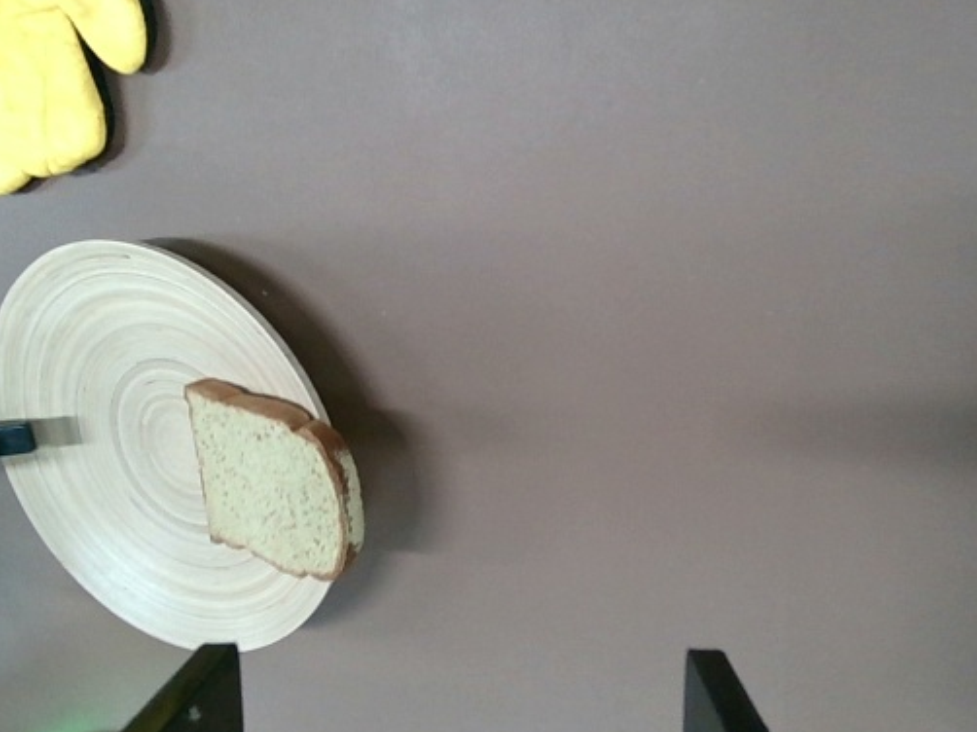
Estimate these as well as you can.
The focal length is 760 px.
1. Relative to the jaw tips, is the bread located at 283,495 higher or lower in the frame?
Higher
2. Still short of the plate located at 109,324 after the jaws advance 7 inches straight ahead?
Yes
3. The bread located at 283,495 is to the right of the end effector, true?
No
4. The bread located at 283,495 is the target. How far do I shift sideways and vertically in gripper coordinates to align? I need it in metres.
Left 0.130 metres, down 0.038 metres
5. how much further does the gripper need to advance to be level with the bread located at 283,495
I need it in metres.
0.294 metres
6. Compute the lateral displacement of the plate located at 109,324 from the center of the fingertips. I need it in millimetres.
Left 259 millimetres
